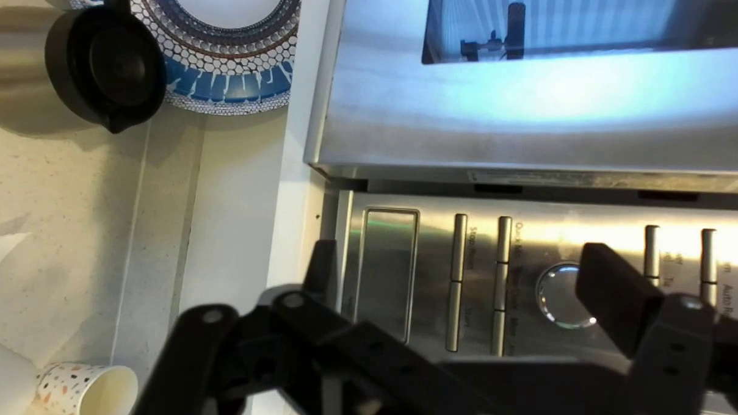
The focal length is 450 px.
Estimate the distance from the camera to point <678, 75>. Round it. Tell me briefly.
That's 17 centimeters.

Say which is nearer to the lens: the door at pixel <505, 119> or the control strip at pixel <434, 272>. Tell me briefly.
It looks like the door is nearer.

Which sits in front relative to the camera, point <127, 142> or point <585, 284>? Tell me briefly.
Point <585, 284>, by the look of it.

When you look at this photo, can you tell me which of the two, point <682, 146> or point <108, 84>, is positioned farther away from the camera that took it? Tell me briefly.
It's point <108, 84>.

